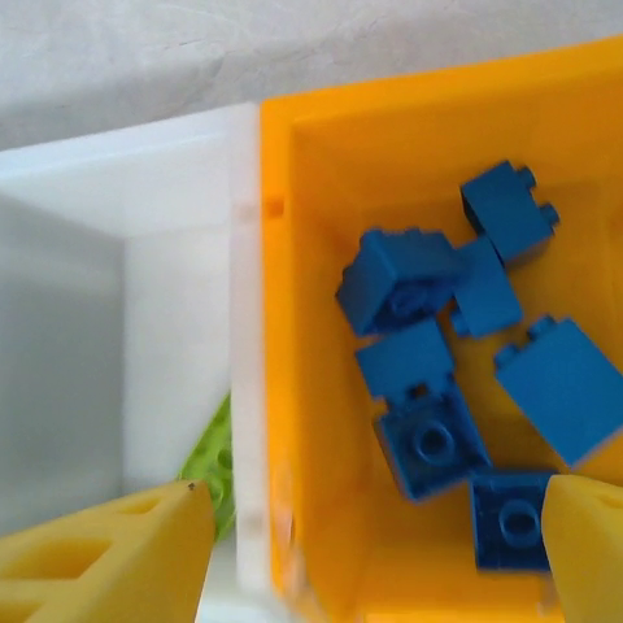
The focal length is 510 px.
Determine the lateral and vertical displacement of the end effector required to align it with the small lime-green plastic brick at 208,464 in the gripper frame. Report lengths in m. The gripper should go 0.070 meters to the left and 0.080 meters down.
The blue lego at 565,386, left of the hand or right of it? My answer: right.
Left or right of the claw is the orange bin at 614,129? Confirmed: right.
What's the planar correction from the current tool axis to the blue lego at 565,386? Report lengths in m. To center the blue lego at 565,386 on the tool axis, the gripper moves 0.062 meters to the right and 0.021 meters down.
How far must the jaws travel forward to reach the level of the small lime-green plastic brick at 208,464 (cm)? Still 9.7 centimeters.
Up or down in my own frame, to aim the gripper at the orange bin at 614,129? For pointing at the orange bin at 614,129, the required vertical shift in the gripper's own frame is up.
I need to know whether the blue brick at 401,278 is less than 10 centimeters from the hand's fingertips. yes
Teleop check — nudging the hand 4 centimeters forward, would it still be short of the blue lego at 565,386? yes
